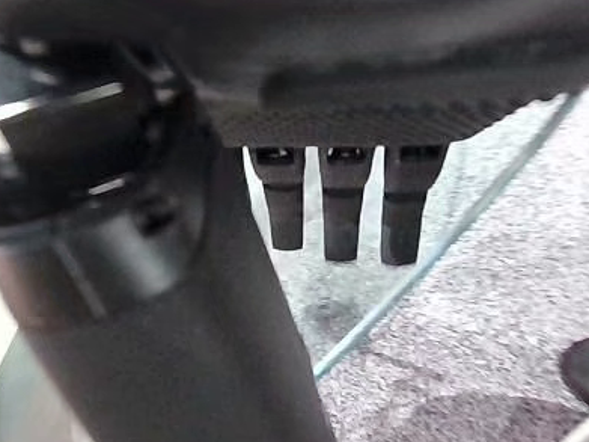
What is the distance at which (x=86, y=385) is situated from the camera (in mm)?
59

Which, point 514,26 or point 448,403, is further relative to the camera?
point 448,403

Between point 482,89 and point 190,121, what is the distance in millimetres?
41

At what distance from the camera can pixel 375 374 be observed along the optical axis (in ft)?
1.881

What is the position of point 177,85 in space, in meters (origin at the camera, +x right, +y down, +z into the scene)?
(-0.015, -0.017, 0.060)

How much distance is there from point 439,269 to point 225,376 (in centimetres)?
53.8

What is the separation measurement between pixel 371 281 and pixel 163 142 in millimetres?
574

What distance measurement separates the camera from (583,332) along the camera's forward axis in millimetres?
474

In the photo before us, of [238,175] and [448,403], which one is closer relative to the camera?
[238,175]

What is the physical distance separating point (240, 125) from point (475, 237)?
522 millimetres

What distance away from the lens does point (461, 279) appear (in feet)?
1.796

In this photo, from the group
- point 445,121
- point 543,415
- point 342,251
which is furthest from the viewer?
point 543,415

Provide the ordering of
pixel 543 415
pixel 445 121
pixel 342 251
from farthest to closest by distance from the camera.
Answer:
pixel 543 415, pixel 342 251, pixel 445 121

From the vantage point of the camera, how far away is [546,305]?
49.7 cm

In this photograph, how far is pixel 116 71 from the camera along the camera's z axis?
2.19 inches

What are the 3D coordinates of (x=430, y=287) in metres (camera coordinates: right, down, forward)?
(0.171, 0.083, 0.564)

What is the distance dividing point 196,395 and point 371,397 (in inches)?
21.99

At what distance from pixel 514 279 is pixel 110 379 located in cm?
54.0

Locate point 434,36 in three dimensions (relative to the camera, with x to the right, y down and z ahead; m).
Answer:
(0.017, -0.022, 0.058)

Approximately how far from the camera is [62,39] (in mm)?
55

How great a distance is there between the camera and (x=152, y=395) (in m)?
0.061

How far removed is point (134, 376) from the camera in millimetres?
59

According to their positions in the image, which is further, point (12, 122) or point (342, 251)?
point (342, 251)
